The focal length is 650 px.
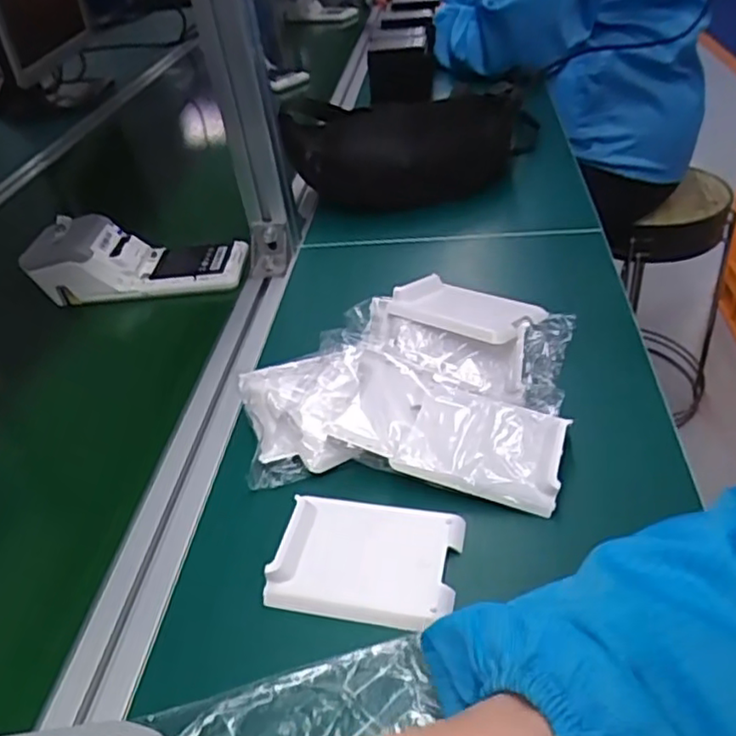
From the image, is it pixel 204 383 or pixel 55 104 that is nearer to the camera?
pixel 204 383

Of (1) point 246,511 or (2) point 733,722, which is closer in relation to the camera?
(2) point 733,722

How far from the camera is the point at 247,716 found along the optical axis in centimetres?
30.7

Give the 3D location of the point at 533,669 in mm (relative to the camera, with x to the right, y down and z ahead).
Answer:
(57, 104, 226)

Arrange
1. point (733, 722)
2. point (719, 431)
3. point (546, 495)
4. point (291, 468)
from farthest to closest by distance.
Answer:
1. point (719, 431)
2. point (291, 468)
3. point (546, 495)
4. point (733, 722)

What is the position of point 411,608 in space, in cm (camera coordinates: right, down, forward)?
(2.2, 12.4, 33.6)

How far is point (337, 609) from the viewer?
342 mm

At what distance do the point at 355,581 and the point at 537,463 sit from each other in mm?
124

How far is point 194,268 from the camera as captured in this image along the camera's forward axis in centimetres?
66.4

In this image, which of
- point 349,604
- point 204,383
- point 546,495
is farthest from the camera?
point 204,383

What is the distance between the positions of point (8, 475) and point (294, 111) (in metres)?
0.80

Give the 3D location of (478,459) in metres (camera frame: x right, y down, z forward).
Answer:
(0.066, 0.055, 0.390)

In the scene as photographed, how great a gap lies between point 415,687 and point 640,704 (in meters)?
0.12

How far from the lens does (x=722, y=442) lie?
1.50m

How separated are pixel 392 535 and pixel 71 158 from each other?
1299 mm

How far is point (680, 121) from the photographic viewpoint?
3.582 ft

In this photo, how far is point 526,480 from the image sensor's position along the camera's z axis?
0.38 meters

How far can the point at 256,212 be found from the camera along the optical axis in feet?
2.14

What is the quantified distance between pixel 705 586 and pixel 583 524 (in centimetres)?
21.5

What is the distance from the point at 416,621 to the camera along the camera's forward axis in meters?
0.33

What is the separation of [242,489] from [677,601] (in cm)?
25.5

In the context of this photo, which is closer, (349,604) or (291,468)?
(349,604)

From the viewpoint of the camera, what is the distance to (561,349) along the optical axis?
0.50m
